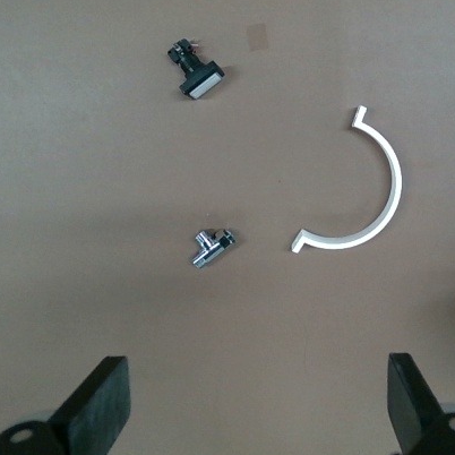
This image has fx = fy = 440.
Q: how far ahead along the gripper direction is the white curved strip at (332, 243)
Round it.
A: Looks like 38 cm.
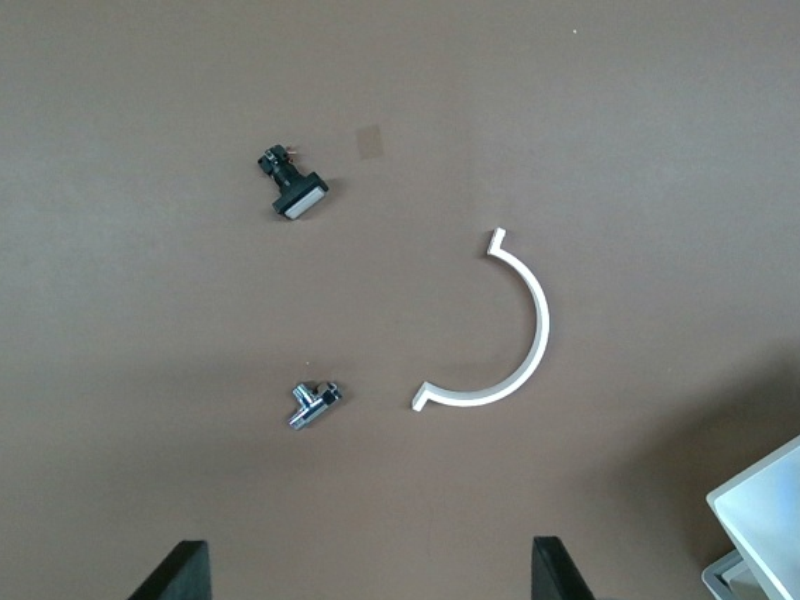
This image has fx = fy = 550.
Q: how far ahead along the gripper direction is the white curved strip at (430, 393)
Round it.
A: Looks like 37 cm.
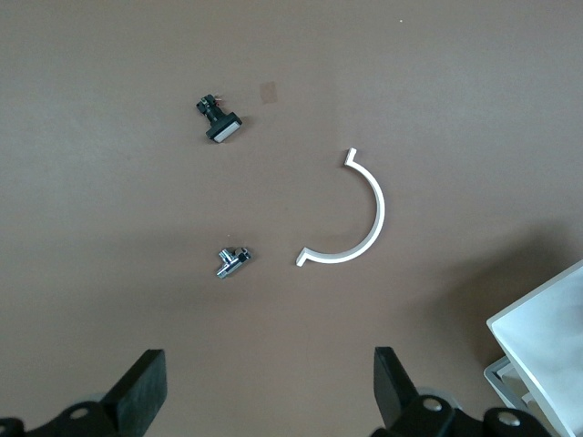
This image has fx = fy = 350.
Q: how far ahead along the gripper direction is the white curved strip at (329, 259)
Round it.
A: Looks like 38 cm.
